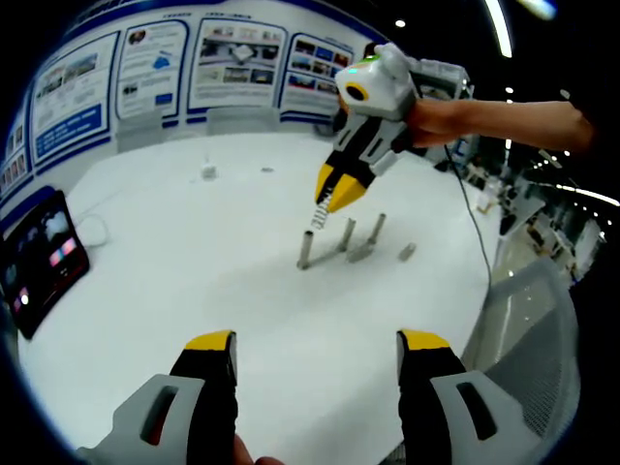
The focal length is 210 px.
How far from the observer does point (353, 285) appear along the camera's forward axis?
27.0 centimetres

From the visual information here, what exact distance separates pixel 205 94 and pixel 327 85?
1.500m

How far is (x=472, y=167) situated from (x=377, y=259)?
5680mm

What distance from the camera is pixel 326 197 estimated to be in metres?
0.240

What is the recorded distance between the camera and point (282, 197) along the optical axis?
430 millimetres

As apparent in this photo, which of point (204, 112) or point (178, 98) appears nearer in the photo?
point (178, 98)

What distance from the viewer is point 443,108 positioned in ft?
0.569

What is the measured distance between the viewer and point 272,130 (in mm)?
1067

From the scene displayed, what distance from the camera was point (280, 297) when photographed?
23.4 cm

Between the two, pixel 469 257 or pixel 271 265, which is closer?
pixel 271 265

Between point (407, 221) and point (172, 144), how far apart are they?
0.951 m

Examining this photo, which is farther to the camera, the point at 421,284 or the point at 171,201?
the point at 171,201

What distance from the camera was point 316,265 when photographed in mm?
288

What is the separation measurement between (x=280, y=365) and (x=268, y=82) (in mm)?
2405

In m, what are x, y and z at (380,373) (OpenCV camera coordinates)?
(0.070, 0.142, 0.173)

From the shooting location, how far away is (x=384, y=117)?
190 mm

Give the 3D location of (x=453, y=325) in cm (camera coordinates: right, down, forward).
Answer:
(20.6, 13.0, 23.1)

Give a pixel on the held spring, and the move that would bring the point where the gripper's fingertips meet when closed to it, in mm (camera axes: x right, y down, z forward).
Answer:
(317, 217), offset (1, -82, 124)
